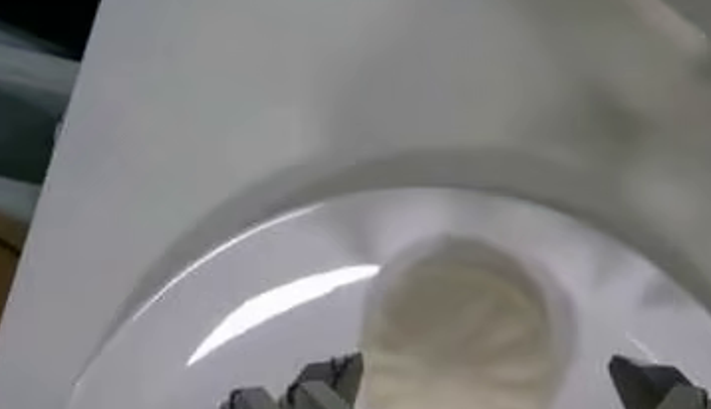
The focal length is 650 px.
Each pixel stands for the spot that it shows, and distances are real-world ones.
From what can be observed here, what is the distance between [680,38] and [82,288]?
0.963ft

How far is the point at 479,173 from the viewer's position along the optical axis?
11.27 inches

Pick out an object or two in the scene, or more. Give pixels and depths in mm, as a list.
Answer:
- baozi [461, 326]: 264 mm

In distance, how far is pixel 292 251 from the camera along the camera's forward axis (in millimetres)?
274

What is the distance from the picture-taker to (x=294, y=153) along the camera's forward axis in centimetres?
30.3

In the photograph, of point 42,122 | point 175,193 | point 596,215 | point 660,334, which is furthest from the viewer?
point 42,122

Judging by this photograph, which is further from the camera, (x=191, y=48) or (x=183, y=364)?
(x=191, y=48)

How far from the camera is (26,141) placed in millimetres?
922

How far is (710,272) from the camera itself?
0.861ft

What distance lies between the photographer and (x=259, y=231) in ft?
0.89

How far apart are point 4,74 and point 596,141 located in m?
0.85

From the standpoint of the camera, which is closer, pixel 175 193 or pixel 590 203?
pixel 590 203

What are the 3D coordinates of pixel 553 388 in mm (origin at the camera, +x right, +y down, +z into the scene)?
(83, 77, 261)

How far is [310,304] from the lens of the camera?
0.28 meters

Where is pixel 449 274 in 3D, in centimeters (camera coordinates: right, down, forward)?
(4.0, 2.9, 26.6)

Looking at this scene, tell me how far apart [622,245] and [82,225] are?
0.24 metres

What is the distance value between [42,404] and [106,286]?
5.8cm

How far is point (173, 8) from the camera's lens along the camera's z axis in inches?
12.73
